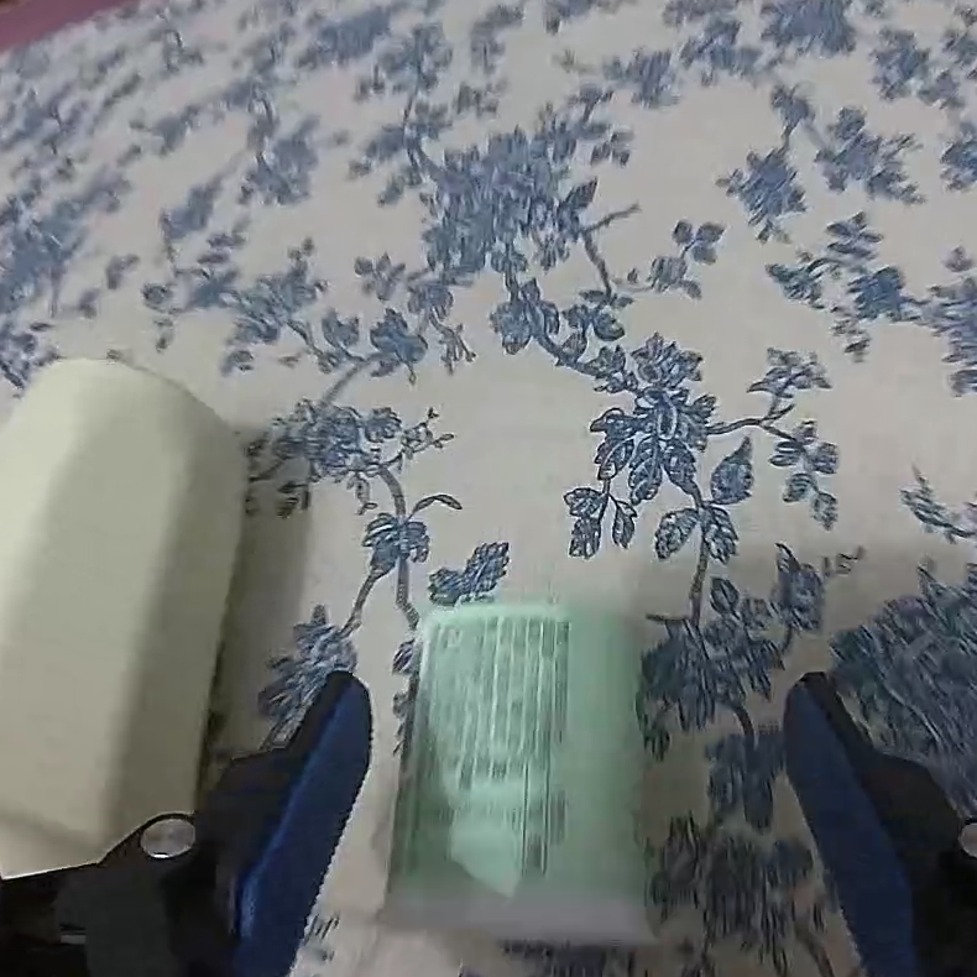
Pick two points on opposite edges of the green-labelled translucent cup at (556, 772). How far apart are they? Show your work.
Actual size ≈ 4.2 cm
Endpoints: (403, 760), (641, 779)
Size in the image = sqrt((641 - 403)^2 + (779 - 760)^2) = 239 px
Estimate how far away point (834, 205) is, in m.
0.24
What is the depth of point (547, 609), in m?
0.14
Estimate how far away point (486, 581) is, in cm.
19.0
